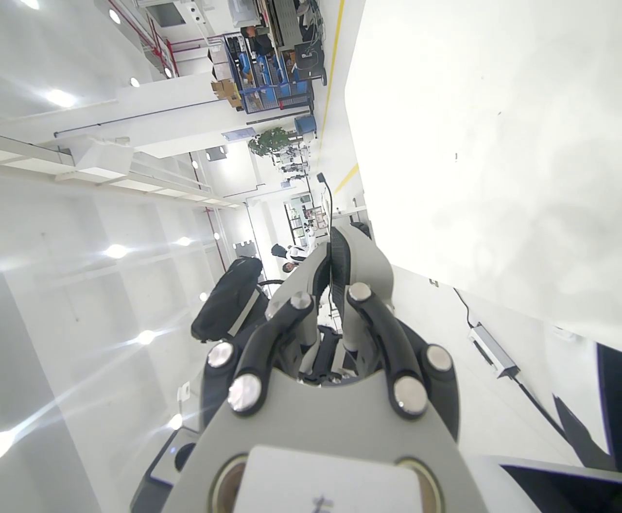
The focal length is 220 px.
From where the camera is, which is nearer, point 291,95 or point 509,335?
point 509,335

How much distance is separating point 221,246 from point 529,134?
25.255 feet

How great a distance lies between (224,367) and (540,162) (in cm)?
29.2

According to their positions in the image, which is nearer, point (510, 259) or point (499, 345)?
point (510, 259)

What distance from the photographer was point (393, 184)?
52.8cm

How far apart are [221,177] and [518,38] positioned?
311.32 inches

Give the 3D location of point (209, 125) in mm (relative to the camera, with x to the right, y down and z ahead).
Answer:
(-2500, -2394, 4503)

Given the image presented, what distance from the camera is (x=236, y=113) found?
4.524 meters

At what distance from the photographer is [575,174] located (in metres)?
0.181

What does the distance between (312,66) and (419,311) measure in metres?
3.851

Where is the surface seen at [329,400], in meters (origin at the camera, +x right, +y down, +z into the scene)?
(0.000, 0.043, 0.058)

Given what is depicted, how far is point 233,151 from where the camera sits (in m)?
6.848

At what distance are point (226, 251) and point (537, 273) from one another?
7.643 meters

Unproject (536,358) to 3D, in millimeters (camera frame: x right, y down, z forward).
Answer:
(984, 562, 1030)

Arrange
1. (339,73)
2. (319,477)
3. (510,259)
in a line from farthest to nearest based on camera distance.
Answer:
(339,73) → (510,259) → (319,477)

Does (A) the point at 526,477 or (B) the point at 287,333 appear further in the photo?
(A) the point at 526,477

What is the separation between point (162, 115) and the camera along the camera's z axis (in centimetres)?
442.0

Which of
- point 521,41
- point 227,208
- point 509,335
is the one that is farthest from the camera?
point 227,208

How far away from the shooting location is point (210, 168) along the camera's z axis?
22.696 ft

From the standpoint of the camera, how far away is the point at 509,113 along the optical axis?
0.729 ft

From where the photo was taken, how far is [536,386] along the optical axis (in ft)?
3.507

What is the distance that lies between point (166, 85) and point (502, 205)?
20.439 feet

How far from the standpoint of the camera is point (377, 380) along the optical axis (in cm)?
6.4
